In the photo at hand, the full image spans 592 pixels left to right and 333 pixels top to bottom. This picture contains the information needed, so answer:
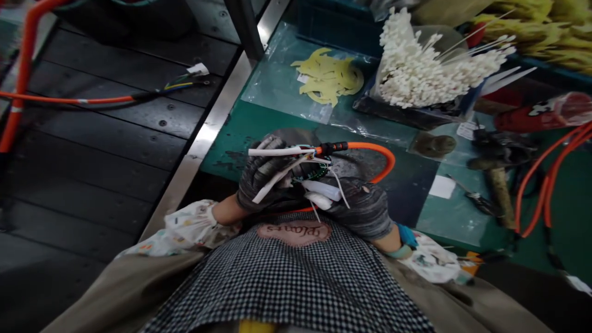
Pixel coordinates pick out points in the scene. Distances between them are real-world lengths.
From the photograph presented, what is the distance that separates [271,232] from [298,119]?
295 millimetres

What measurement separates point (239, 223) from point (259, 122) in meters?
0.29

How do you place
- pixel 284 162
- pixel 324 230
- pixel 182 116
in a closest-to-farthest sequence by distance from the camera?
1. pixel 284 162
2. pixel 324 230
3. pixel 182 116

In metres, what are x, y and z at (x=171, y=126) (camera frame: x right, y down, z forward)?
(-0.275, -0.123, 0.326)

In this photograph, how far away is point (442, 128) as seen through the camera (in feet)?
1.09

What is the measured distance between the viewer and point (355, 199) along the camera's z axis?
0.19 meters

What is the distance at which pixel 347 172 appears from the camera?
32.7cm

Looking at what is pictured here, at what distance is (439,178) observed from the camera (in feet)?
1.09

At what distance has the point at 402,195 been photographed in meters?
0.33

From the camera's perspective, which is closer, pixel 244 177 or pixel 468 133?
pixel 244 177

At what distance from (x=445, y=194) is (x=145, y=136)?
0.71 meters

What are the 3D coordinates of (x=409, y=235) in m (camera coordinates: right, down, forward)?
(0.167, 0.131, 0.210)

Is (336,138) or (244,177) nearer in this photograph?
(244,177)

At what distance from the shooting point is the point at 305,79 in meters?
0.33

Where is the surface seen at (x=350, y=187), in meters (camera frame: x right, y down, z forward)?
(0.076, 0.036, 0.195)

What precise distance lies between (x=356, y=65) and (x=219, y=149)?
0.40m

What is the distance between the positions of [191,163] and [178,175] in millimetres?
50

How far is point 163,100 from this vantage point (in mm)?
323

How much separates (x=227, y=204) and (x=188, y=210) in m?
0.08

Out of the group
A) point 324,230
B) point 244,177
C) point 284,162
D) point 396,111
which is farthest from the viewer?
point 396,111

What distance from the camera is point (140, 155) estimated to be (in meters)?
0.33

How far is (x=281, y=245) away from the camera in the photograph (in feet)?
0.64

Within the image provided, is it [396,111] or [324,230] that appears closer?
[324,230]
